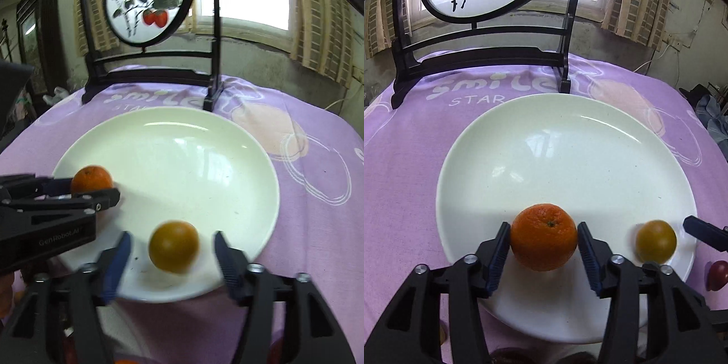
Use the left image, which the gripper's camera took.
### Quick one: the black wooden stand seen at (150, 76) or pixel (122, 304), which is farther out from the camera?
The black wooden stand seen at (150, 76), by depth.

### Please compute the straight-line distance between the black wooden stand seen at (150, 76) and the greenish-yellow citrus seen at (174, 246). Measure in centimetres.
40.0 centimetres

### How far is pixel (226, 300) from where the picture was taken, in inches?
Its depth is about 4.7 inches.

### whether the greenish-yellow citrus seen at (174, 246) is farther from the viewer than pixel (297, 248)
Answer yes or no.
no

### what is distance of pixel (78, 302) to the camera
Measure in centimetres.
Somewhere near 4.5 centimetres.

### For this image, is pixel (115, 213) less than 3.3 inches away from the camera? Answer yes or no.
no

